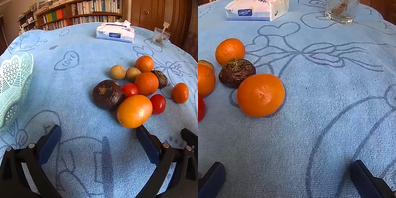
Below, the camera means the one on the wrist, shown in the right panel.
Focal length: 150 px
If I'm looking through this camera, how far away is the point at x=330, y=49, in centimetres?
Seen from the camera, the point at x=330, y=49 lies at a depth of 21.8 centimetres.
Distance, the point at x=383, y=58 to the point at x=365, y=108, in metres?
distance from the point at x=383, y=58 to the point at x=365, y=108 is roughly 0.119 metres
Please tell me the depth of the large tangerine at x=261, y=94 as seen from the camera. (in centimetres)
The large tangerine at x=261, y=94 is at a depth of 12.0 centimetres.
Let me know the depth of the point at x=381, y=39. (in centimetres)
Measured from the camera, the point at x=381, y=39 is 25.6 centimetres away.
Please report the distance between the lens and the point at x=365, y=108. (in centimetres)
The point at x=365, y=108 appears at a camera distance of 14.6 centimetres.
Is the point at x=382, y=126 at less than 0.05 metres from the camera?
No.
